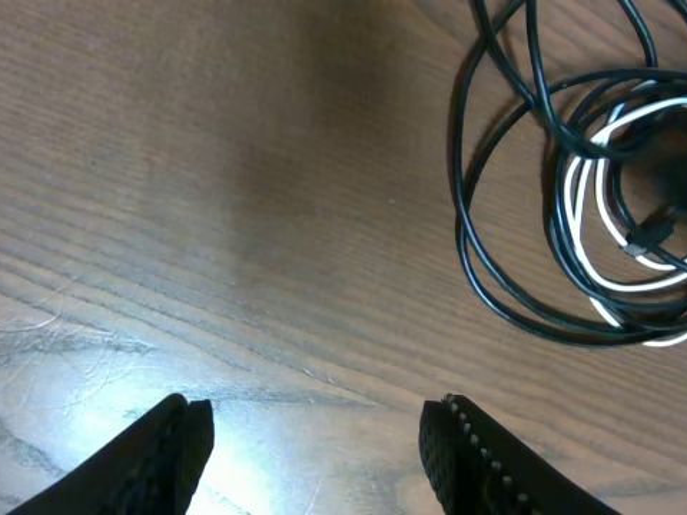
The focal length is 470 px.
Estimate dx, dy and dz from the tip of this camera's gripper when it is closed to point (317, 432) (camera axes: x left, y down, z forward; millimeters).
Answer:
(7, 51, 128)

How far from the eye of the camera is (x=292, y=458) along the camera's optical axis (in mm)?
221

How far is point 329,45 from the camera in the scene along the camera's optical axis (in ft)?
0.724

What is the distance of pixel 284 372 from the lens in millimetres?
219

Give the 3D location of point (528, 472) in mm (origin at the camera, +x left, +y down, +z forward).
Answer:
(-26, 30, 66)

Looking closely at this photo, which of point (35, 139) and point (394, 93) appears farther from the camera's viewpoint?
point (394, 93)

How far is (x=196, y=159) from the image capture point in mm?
207

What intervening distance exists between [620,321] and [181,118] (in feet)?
0.830

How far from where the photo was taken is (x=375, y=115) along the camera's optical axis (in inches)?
8.94

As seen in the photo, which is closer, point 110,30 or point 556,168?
point 110,30

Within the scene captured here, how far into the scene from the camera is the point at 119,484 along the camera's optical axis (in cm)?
6.2

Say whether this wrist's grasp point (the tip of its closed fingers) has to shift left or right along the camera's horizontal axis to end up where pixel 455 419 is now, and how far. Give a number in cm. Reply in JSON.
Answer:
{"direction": "right", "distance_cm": 2.8}

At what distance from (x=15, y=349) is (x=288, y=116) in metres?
0.158

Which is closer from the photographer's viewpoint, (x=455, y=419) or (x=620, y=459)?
(x=455, y=419)

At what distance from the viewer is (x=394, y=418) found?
23.3 centimetres

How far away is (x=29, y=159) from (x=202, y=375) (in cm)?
12.0

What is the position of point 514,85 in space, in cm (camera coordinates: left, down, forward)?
(-8.8, -8.9, 24.4)

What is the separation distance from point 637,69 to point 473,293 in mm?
152

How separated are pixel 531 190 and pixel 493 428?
0.196m

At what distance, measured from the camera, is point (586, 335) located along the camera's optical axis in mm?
259

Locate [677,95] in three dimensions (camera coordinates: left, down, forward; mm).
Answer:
(-182, -89, 262)

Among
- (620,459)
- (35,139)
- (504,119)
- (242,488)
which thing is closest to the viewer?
(35,139)

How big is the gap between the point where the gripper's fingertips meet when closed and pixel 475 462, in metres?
0.033

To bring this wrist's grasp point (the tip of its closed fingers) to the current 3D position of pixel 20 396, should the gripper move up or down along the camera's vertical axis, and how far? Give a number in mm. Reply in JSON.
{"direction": "down", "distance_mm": 26}

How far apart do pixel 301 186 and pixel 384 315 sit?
2.93 inches

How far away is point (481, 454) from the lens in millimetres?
77

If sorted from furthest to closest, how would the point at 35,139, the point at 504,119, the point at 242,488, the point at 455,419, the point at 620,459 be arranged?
1. the point at 620,459
2. the point at 504,119
3. the point at 242,488
4. the point at 35,139
5. the point at 455,419
